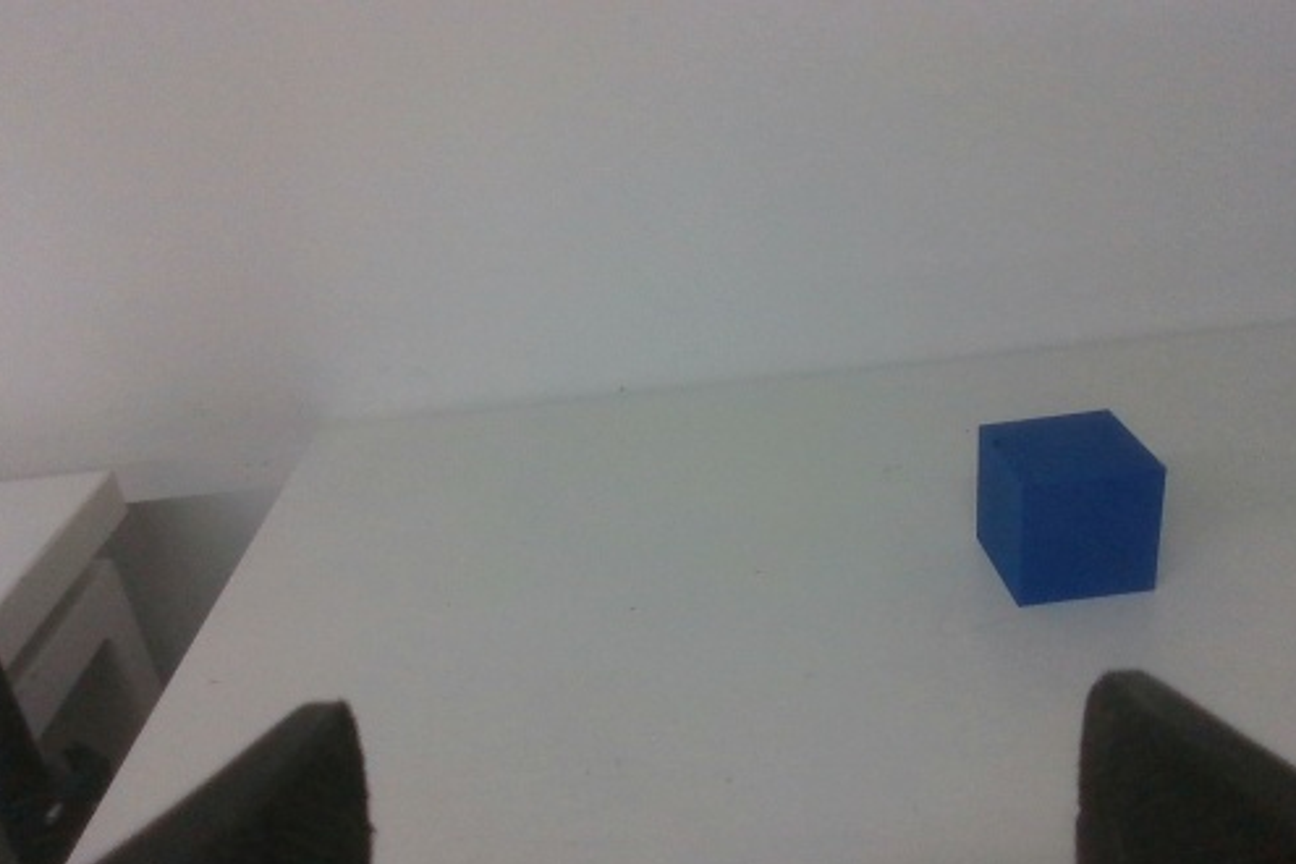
The width of the blue cube located at (1069, 509) is 7.0 centimeters.
From where the picture was taken, the pale cabinet located at (45, 556) is about 55.6 centimeters away.
